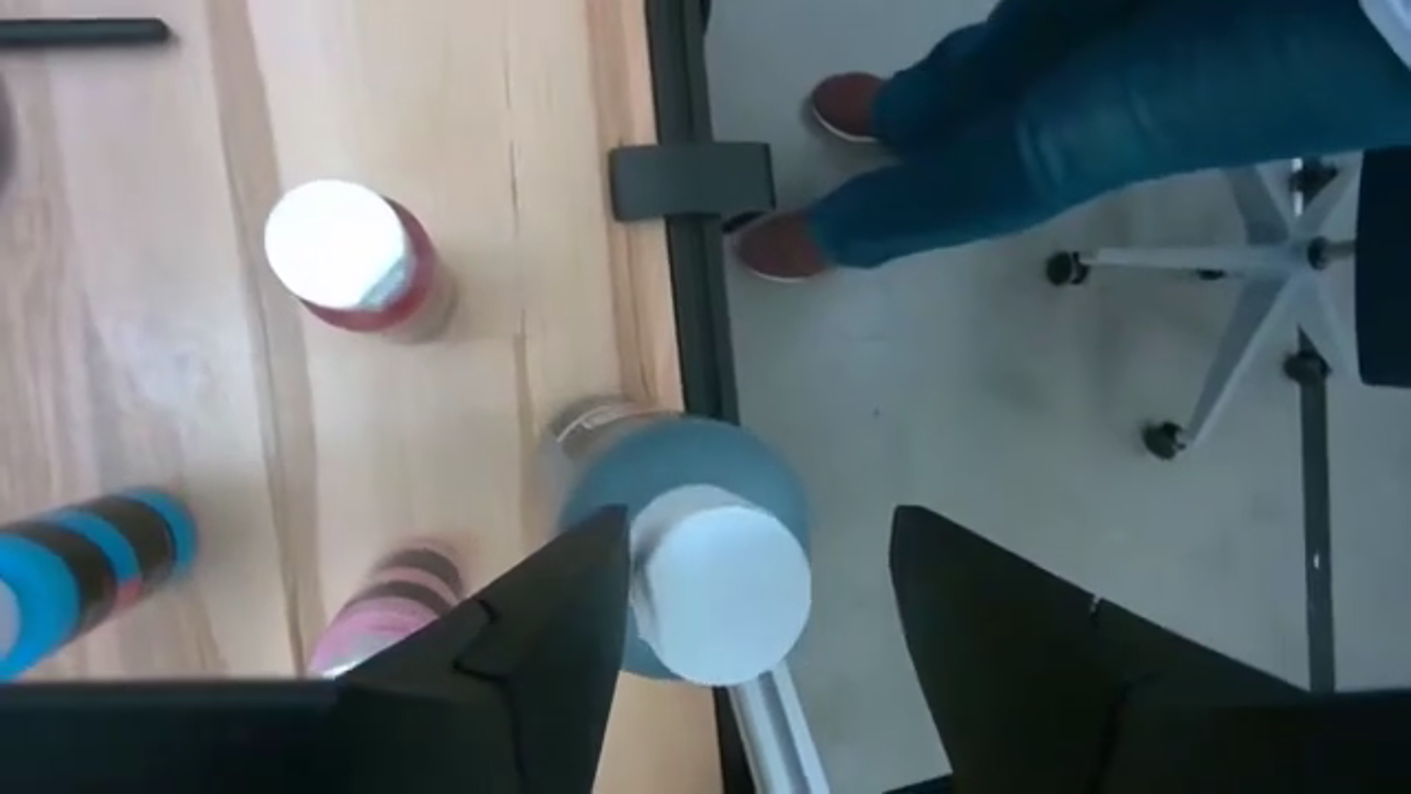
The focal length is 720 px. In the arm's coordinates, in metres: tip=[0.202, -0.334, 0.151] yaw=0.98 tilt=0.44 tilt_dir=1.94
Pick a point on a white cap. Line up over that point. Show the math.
White cap: at (722, 581)
Going straight down, the gripper lands at: (776, 528)
Error right in the image ≈ -0.009 m
Error up in the image ≈ -0.008 m
Image right, in the arm's axes = (cos(yaw), sin(yaw)) = (cos(0.98), sin(0.98)) = (0.557, 0.830)
Image up, in the arm's axes = (-sin(yaw), cos(yaw)) = (-0.830, 0.557)
Move = error right · image right + error up · image up = -0.009 · (0.557, 0.830) + (-0.008) · (-0.830, 0.557) = (0.002, -0.012) m
New position = tip + move = (0.202, -0.334) + (0.002, -0.012) = (0.204, -0.346) m
Distance to move = √(0.002² + (-0.012)²) = 0.012 m
Lined up to begin with (within 0.02 m)? 0.012 < 0.02, so yes
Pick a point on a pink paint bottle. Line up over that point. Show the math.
Pink paint bottle: at (349, 252)
Going straight down, the gripper lands at: (776, 528)
Error right in the image ≈ -0.073 m
Error up in the image ≈ 0.051 m
Image right, in the arm's axes = (cos(yaw), sin(yaw)) = (cos(0.98), sin(0.98)) = (0.557, 0.830)
Image up, in the arm's axes = (-sin(yaw), cos(yaw)) = (-0.830, 0.557)
Move = error right · image right + error up · image up = -0.073 · (0.557, 0.830) + 0.051 · (-0.830, 0.557) = (-0.083, -0.032) m
New position = tip + move = (0.202, -0.334) + (-0.083, -0.032) = (0.119, -0.366) m
Distance to move = √((-0.083)² + (-0.032)²) = 0.089 m
Lined up to begin with (within 0.02 m)? 0.089 ≥ 0.02, so no
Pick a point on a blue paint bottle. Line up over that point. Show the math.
Blue paint bottle: at (708, 488)
Going straight down, the gripper lands at: (776, 528)
Error right in the image ≈ -0.008 m
Error up in the image ≈ 0.005 m
Image right, in the arm's axes = (cos(yaw), sin(yaw)) = (cos(0.98), sin(0.98)) = (0.557, 0.830)
Image up, in the arm's axes = (-sin(yaw), cos(yaw)) = (-0.830, 0.557)
Move = error right · image right + error up · image up = -0.008 · (0.557, 0.830) + 0.005 · (-0.830, 0.557) = (-0.009, -0.004) m
New position = tip + move = (0.202, -0.334) + (-0.009, -0.004) = (0.193, -0.338) m
Distance to move = √((-0.009)² + (-0.004)²) = 0.010 m
Lined up to begin with (within 0.02 m)? 0.010 < 0.02, so yes
